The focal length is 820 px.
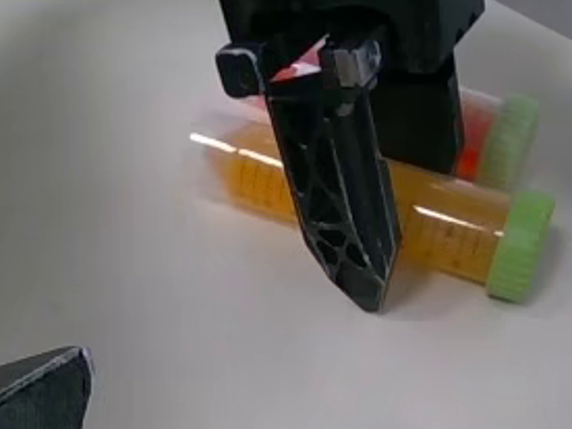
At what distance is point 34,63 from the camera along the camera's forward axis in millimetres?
320

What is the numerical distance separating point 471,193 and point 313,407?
0.079 meters

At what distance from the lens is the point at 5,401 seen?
75 millimetres

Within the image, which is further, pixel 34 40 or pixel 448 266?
pixel 34 40

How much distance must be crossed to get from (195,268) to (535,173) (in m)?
0.130

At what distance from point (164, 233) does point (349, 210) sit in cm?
6.7

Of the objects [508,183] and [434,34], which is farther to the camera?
[508,183]

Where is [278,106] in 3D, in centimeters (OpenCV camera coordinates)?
(-0.2, -2.7, 21.1)

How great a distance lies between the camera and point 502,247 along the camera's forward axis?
9.11 inches

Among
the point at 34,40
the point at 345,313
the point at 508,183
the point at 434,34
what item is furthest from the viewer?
the point at 34,40

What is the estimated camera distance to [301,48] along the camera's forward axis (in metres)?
0.205

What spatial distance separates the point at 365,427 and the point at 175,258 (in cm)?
7.9

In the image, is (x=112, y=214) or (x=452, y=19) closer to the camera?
(x=452, y=19)

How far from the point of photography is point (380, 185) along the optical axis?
0.218 metres

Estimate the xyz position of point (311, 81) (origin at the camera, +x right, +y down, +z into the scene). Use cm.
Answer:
(0.6, -3.1, 20.3)

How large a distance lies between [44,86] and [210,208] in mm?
90

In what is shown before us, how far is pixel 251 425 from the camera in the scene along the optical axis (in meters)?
0.204

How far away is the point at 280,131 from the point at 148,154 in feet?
0.268

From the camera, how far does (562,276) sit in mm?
255

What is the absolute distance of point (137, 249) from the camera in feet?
0.815

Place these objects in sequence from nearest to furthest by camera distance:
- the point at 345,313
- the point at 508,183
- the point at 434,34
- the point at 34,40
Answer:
the point at 434,34 → the point at 345,313 → the point at 508,183 → the point at 34,40

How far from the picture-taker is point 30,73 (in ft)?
1.029

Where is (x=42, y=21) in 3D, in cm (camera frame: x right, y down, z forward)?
(-9.8, -7.7, 34.2)
